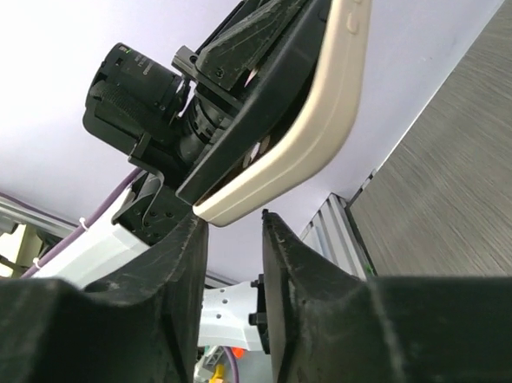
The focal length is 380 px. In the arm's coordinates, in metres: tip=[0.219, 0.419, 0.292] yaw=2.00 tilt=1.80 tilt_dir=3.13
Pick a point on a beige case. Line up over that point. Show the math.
Beige case: at (309, 145)
Spot straight below the gripper: right of the image
Error right in the image ≈ 0.050 m (as if seen from straight overhead; perspective puts the point's pixel left of the landing spot)
Error up in the image ≈ -0.054 m
Image right, in the arm's axes = (cos(yaw), sin(yaw)) = (cos(2.00), sin(2.00)) = (-0.416, 0.909)
Image up, in the arm's axes = (-sin(yaw), cos(yaw)) = (-0.909, -0.416)
Move = error right × image right + error up × image up = 0.050 × (-0.416, 0.909) + (-0.054) × (-0.909, -0.416) = (0.028, 0.068) m
Target = tip + move = (0.219, 0.419) + (0.028, 0.068) = (0.247, 0.487) m
Length of the move = √(0.028² + 0.068²) = 0.074 m
Lined up to begin with (within 0.02 m)? 0.074 ≥ 0.02, so no
